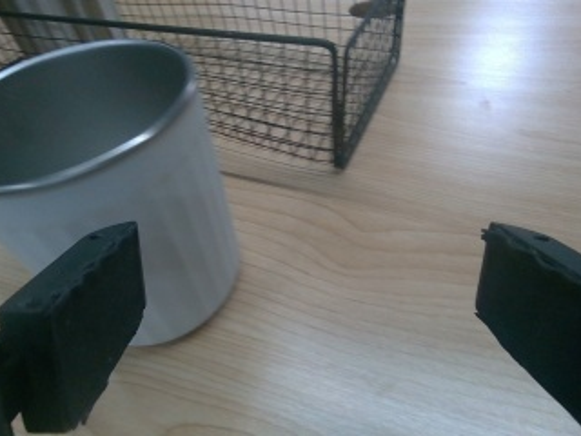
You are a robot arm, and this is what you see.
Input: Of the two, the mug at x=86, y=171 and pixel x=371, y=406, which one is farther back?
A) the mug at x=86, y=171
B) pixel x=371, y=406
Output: B
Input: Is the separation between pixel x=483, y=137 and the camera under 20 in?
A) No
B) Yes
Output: B
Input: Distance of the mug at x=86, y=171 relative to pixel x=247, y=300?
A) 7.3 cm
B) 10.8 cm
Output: B
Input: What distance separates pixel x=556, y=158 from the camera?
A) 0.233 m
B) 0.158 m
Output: A
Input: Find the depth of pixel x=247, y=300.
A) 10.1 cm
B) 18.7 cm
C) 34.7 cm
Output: B
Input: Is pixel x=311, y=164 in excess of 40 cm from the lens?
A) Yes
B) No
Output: B
